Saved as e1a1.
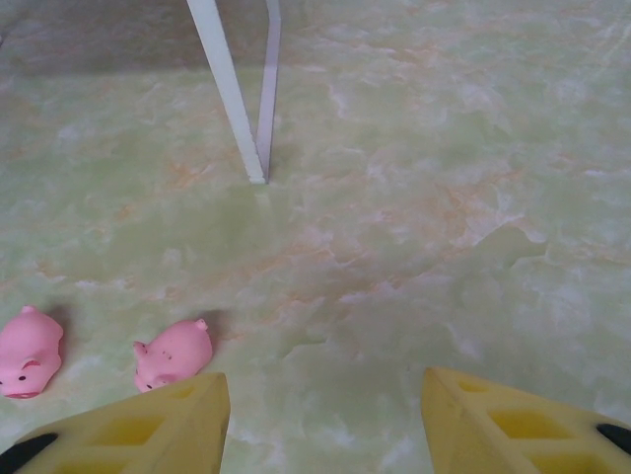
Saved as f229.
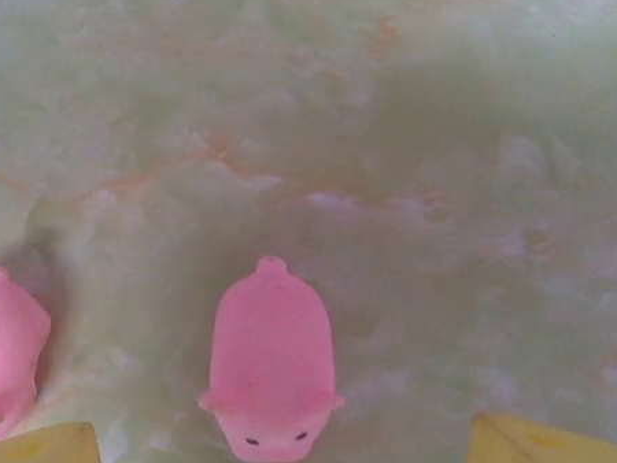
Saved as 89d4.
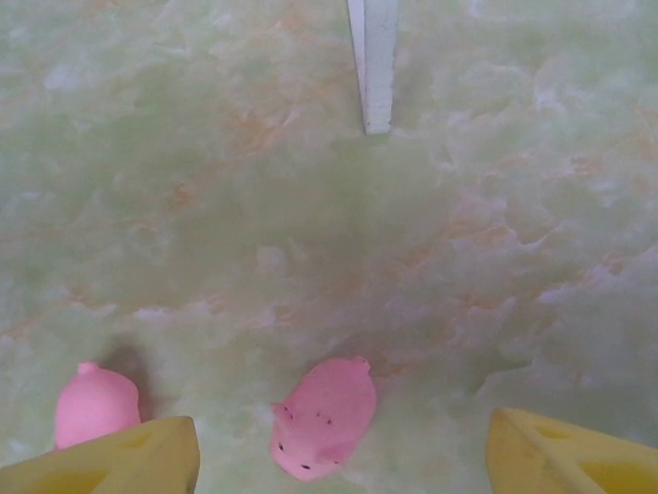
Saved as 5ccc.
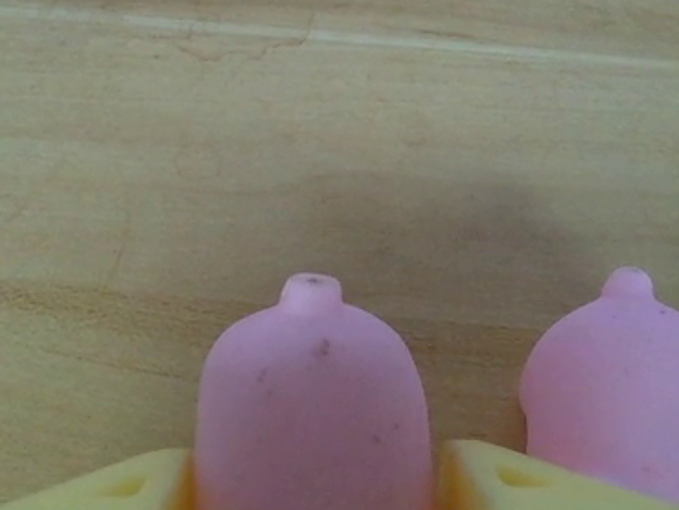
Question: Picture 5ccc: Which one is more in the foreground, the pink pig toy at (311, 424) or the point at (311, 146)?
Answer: pink pig toy at (311, 424)

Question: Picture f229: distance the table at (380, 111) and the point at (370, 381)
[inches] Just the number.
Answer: 3.2

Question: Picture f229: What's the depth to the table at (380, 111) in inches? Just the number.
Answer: 6.5

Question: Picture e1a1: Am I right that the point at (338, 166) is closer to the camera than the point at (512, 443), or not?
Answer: no

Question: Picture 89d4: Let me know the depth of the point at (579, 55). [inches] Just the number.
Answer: 9.6

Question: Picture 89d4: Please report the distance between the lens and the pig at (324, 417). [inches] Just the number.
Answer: 6.6

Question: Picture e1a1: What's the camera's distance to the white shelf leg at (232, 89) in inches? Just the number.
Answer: 8.1

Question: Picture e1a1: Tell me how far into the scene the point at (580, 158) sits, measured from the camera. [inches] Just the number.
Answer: 11.3

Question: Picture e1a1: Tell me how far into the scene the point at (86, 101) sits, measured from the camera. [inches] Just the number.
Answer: 13.4

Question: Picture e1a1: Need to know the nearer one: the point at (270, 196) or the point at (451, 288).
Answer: point at (451, 288)

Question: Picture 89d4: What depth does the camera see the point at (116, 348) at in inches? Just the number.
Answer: 8.2

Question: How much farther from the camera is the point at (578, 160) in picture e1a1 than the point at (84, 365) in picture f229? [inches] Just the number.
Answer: 5.6

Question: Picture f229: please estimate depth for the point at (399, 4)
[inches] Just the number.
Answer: 6.8

